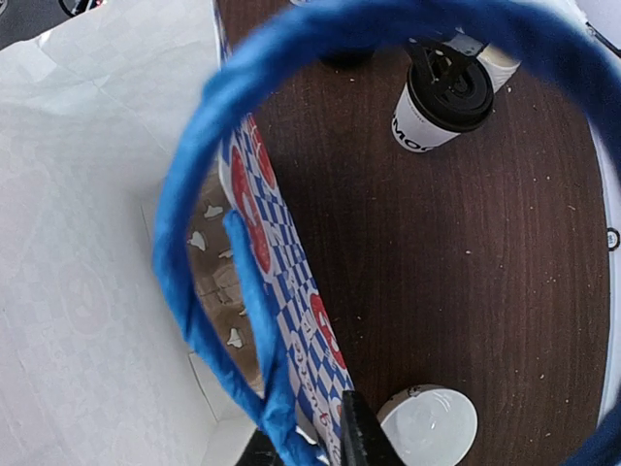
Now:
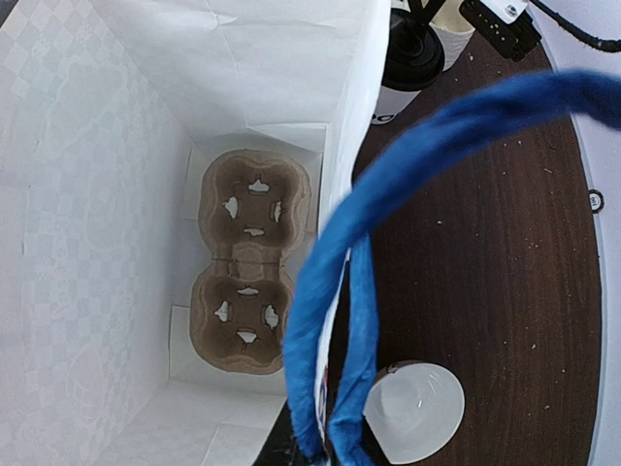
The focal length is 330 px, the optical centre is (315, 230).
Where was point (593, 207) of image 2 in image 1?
[610, 245]
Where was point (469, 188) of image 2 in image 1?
[497, 221]
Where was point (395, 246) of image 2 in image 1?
[424, 272]
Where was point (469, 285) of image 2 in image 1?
[489, 315]
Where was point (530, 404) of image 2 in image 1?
[533, 431]
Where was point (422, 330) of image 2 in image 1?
[442, 355]
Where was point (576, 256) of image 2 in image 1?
[590, 292]
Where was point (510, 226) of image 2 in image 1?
[532, 260]
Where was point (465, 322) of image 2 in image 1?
[482, 350]
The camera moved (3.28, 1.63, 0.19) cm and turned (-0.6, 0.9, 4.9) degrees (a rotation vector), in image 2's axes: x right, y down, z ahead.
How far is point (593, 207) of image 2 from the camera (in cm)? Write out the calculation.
Same point in image 1: (610, 245)
Lens distortion: too large to triangulate
Estimated depth ≈ 39.6 cm
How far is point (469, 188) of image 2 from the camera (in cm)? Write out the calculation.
Same point in image 1: (497, 221)
Lens distortion: too large to triangulate
Estimated depth ≈ 37.2 cm
